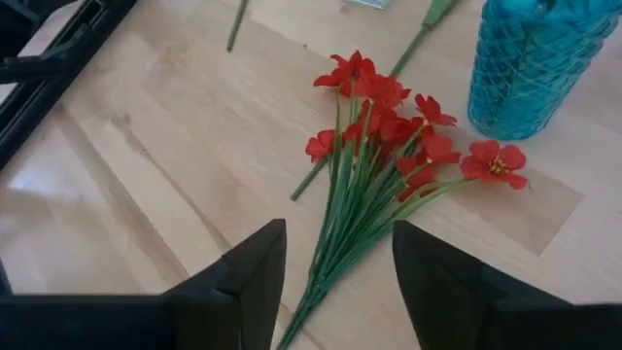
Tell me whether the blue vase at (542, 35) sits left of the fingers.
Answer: no
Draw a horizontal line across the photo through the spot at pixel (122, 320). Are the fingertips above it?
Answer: yes
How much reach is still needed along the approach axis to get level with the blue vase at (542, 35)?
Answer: 5 centimetres
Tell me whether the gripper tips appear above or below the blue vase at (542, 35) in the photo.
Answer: below
